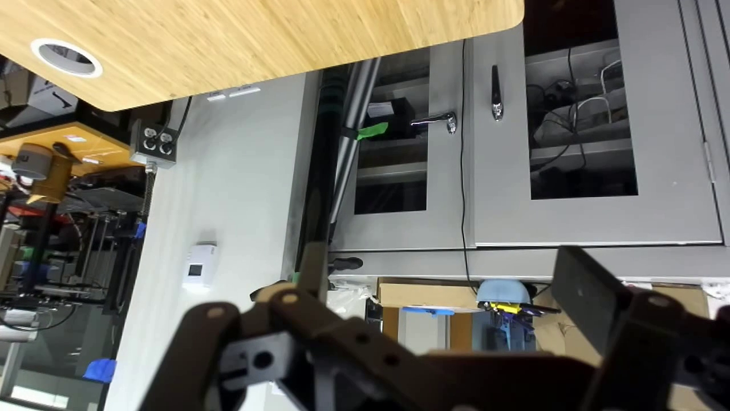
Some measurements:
* **the surface at <596, 55> observed depth (millimetres):** 976
* **the surface at <656, 353>/the surface at <84, 186> closer to camera:** surface at <656, 353>
* **distance from the surface at <84, 186> to the surface at <596, 55> (millimetres):** 1642
* **dist the surface at <629, 81> to the surface at <613, 349> (millimetres):** 964
* **the surface at <620, 126> depth (from camera) (millimetres):** 931
